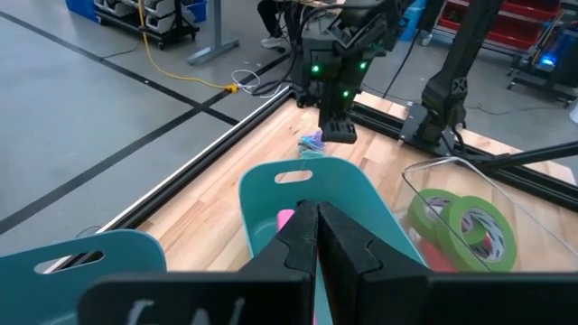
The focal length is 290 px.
Prompt: What's the camera depth reading for the removers at [311, 143] (millimeters)? Say it as you would aloud.
Response: Six hundred thirty-eight millimetres

Prompt: How far is pixel [93, 302] from me, looking through this camera (millimeters)? Say it as you would aloud.
Response: Thirty-six millimetres

Prompt: Is pixel [151, 96] or is pixel [507, 57] the farther one from the camera?
Response: Pixel [507, 57]

Prompt: Work out how far pixel [69, 289] is from the camera's viewpoint. In millimeters, please. Say it as you would aloud.
Response: Three hundred twenty-six millimetres

